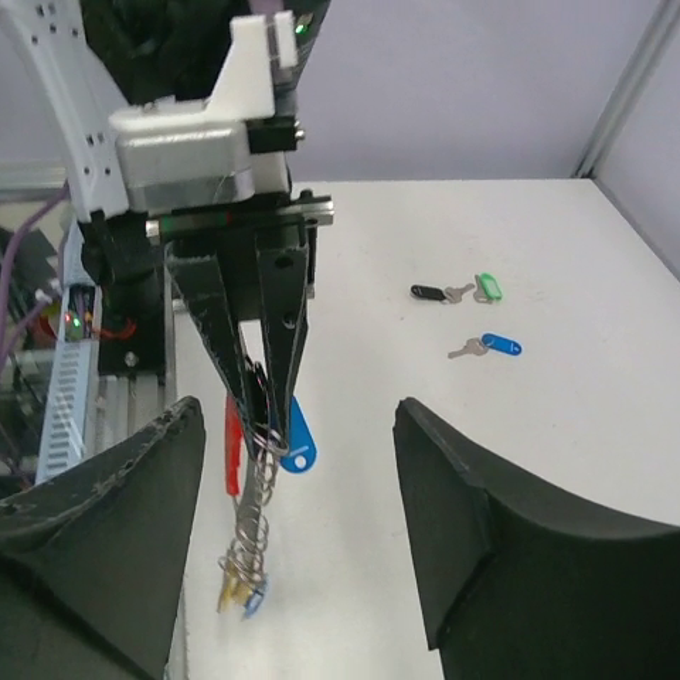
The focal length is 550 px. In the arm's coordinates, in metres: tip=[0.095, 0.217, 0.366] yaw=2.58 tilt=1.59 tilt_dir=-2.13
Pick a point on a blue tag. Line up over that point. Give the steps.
Blue tag: at (298, 461)
Going straight down, the gripper lands at: (268, 669)
Error right in the image ≈ 0.008 m
Error up in the image ≈ 0.066 m
Image right, in the arm's axes = (cos(yaw), sin(yaw)) = (cos(2.58), sin(2.58)) = (-0.846, 0.533)
Image up, in the arm's axes = (-sin(yaw), cos(yaw)) = (-0.533, -0.846)
Move = error right × image right + error up × image up = 0.008 × (-0.846, 0.533) + 0.066 × (-0.533, -0.846) = (-0.042, -0.052) m
Goal = tip + move = (0.095, 0.217) + (-0.042, -0.052) = (0.053, 0.165) m
Length of the move = √((-0.042)² + (-0.052)²) = 0.067 m
Already lined up (within 0.02 m)? 0.067 ≥ 0.02, so no
